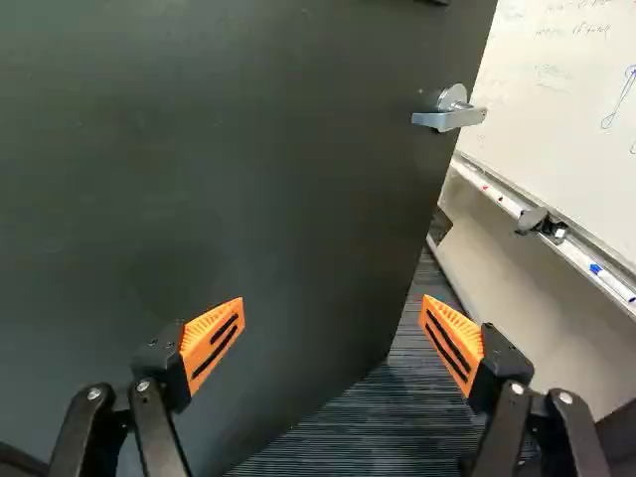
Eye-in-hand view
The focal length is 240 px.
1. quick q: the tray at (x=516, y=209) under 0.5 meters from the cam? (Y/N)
N.
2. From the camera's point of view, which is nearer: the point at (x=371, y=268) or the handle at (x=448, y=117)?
handle at (x=448, y=117)
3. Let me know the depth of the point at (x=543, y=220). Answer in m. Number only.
0.697
